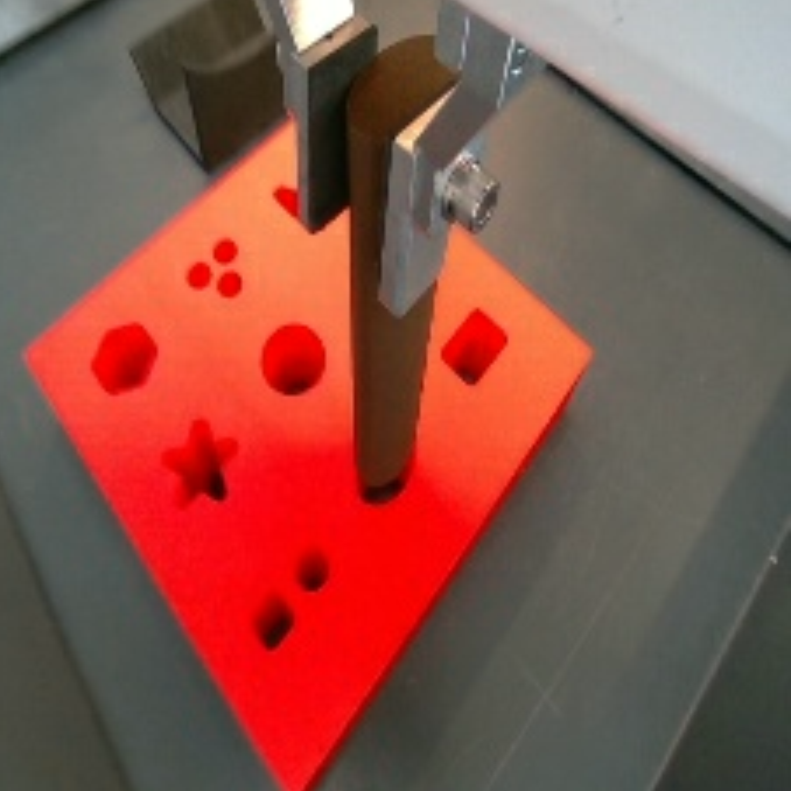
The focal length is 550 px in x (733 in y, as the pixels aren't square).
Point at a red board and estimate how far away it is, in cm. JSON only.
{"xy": [204, 386], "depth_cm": 29.9}
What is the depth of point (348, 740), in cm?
27.0
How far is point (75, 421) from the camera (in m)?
0.29
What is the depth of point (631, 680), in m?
0.28
